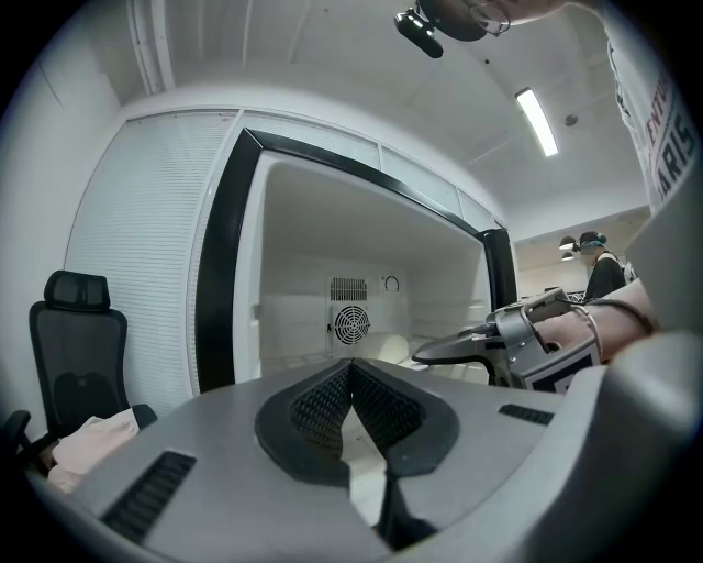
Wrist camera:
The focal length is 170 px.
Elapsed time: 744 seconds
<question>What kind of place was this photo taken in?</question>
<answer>It looks like an indoor office or workshop room with white walls and blinds behind glass panels.</answer>
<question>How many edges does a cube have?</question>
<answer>12 edges</answer>
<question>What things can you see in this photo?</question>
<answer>I can see an open white compartment with vents, a black office chair with pale cloth on it, a ceiling light, people, and gripper devices.</answer>
<question>nearer the camera? point column 257, row 189 or the spot at pixel column 348, row 326</question>
<answer>point column 257, row 189</answer>
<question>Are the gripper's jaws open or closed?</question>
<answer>The jaws look partly open, with their tips close together and a gap nearer the camera.</answer>
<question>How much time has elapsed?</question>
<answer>The elapsed time is 744 seconds.</answer>
<question>depth of point column 423, row 245
[inches]</question>
<answer>10.4</answer>
<question>I'd like to know which is nearer the camera: point column 352, row 168 or point column 320, row 316.</question>
<answer>point column 352, row 168</answer>
